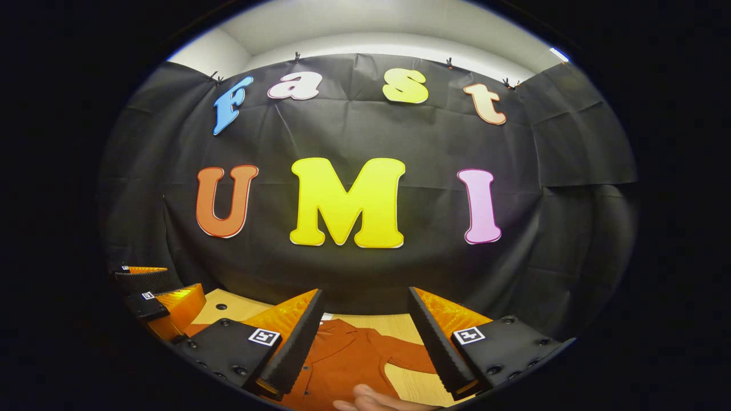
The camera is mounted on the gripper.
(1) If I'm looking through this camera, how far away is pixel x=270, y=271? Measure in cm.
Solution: 56.0 centimeters from the camera.
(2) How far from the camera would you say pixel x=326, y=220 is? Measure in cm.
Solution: Roughly 53.8 centimeters from the viewpoint.
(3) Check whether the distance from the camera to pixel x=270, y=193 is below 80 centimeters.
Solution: yes
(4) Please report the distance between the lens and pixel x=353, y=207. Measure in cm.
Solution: 54.1 centimeters.
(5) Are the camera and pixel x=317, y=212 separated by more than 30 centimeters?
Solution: yes
